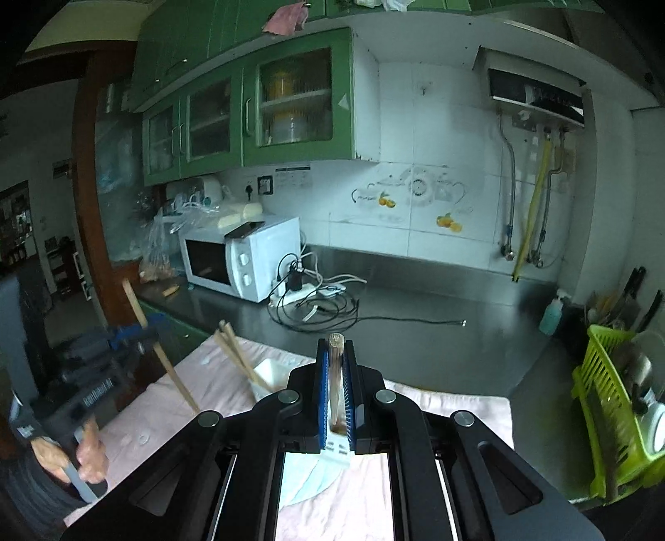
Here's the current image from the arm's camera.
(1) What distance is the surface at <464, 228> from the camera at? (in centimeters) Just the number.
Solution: 84.1
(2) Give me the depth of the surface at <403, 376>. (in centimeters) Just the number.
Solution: 57.0
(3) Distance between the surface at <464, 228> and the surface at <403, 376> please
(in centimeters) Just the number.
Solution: 59.6
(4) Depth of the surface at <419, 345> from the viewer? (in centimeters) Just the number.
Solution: 67.7
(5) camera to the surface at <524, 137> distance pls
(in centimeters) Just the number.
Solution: 59.6
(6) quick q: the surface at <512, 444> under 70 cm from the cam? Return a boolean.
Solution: True
